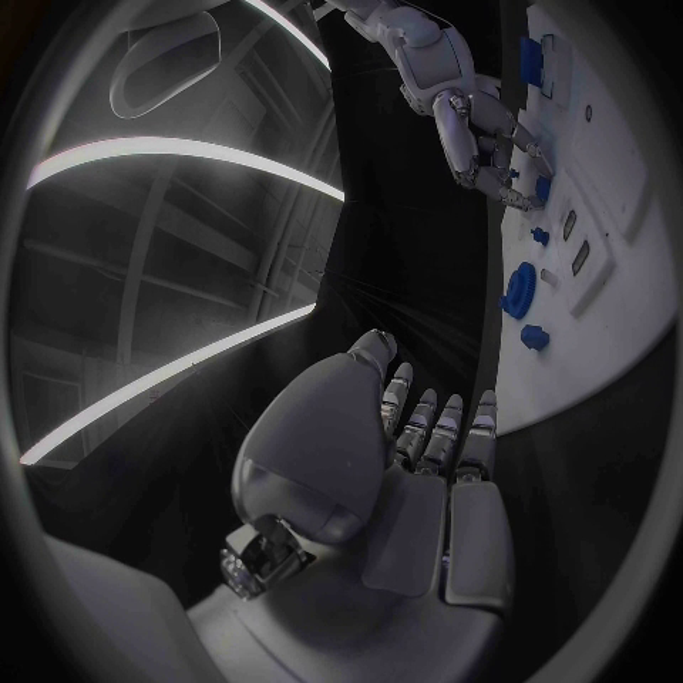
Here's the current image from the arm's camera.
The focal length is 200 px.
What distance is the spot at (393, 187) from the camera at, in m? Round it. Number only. 1.26
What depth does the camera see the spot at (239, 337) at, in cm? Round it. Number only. 174
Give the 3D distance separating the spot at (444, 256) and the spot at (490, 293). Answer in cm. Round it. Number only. 93
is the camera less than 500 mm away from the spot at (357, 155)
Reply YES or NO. NO
